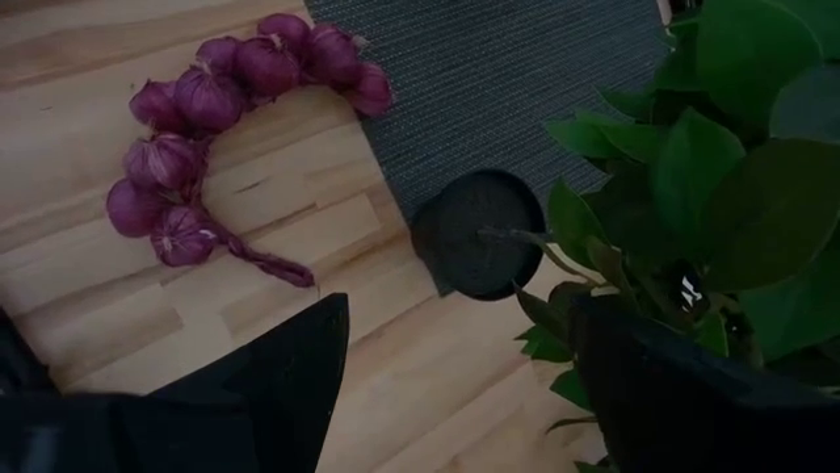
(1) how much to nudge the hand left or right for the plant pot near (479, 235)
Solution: 1.6 inches to the right to line up with the plant pot near (479, 235).
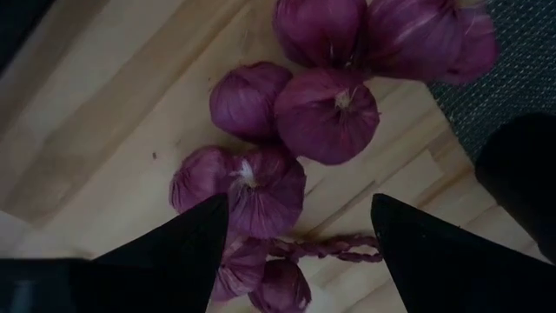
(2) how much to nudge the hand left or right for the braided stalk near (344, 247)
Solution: 2.0 inches to the right to line up with the braided stalk near (344, 247).
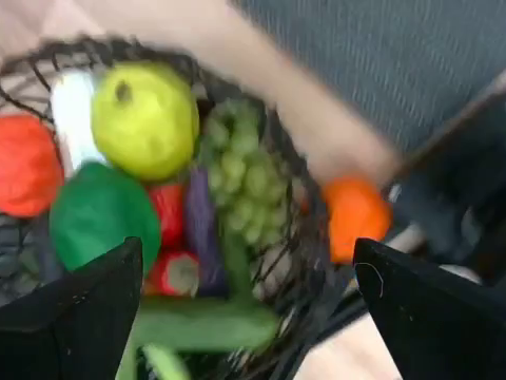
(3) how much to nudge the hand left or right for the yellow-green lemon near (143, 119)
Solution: 2.3 inches to the left to line up with the yellow-green lemon near (143, 119).
